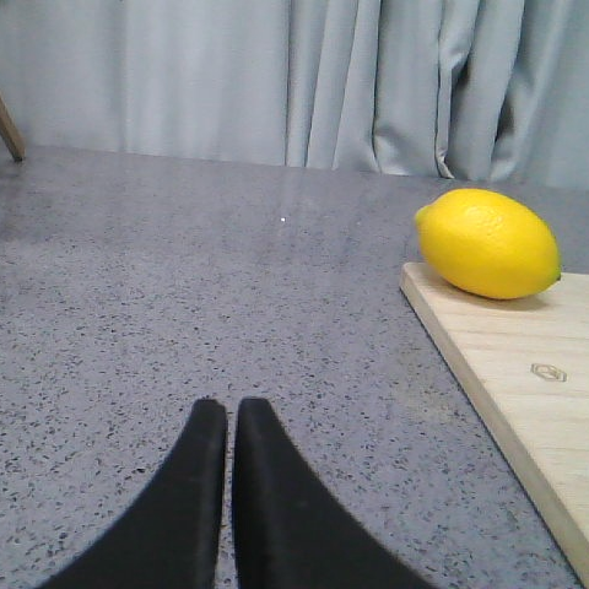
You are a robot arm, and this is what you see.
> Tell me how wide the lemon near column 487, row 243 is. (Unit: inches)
The span of the lemon near column 487, row 243 from edge to edge is 2.5 inches.
